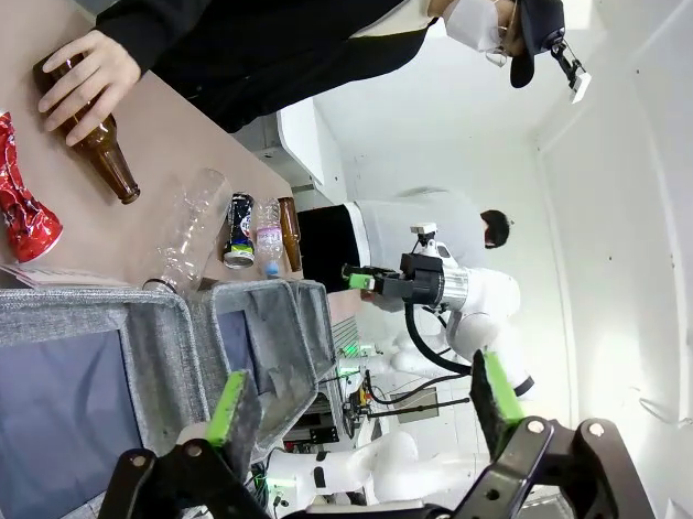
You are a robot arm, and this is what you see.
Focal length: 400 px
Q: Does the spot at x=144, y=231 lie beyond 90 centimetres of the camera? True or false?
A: false
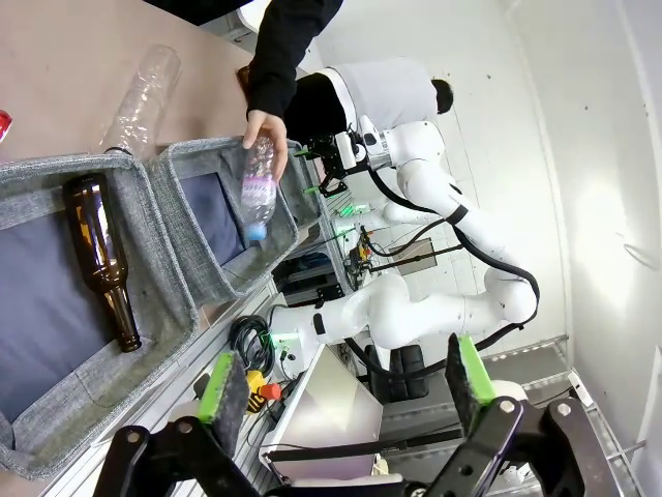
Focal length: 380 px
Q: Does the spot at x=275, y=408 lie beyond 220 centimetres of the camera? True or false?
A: false
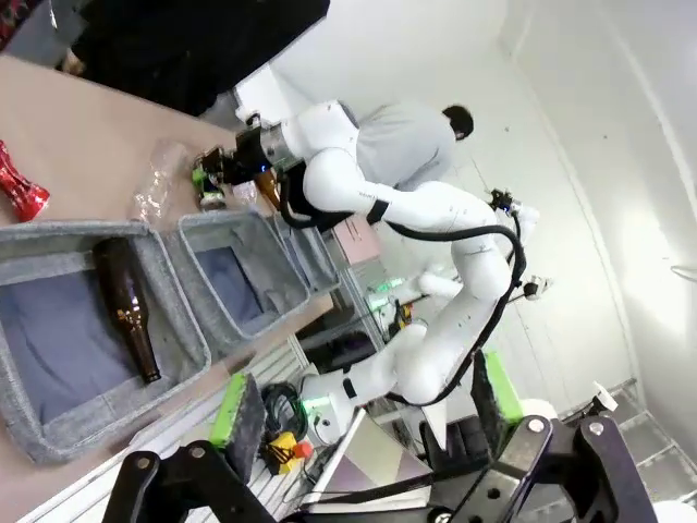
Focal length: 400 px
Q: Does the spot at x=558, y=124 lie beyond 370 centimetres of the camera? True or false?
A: false
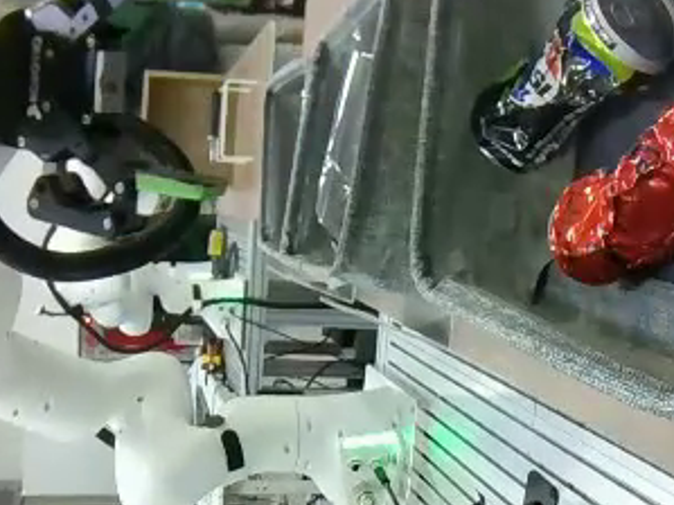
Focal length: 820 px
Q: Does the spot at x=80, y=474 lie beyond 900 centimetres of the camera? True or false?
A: false
